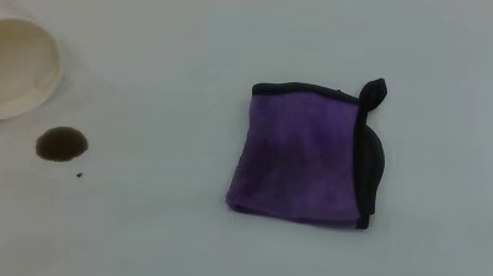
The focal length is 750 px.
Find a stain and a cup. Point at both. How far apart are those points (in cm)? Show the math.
Stain: at (60, 144), depth ~ 59.5 cm
Cup: at (0, 58), depth ~ 61.7 cm
Gap in the image plane ~ 9.1 cm
Depth gap = 61.7 - 59.5 = 2.2 cm
Total distance = sqrt(gap in the image plane**2 + depth gap**2) = sqrt(9.1**2 + 2.2**2) = 9.4 cm
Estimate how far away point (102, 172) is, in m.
0.580
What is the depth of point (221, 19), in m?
0.667
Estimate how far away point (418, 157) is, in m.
0.586
